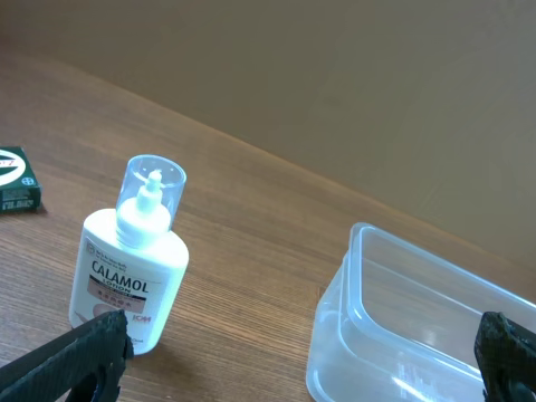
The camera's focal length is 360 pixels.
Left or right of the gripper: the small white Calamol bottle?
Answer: Left
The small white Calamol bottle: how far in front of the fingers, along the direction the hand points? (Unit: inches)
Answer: About 3.6 inches
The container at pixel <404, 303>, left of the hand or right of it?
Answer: Right
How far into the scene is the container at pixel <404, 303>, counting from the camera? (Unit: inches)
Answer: About 14.4 inches
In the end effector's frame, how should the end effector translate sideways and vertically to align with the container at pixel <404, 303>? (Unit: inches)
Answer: Right: 4.0 inches / down: 7.1 inches
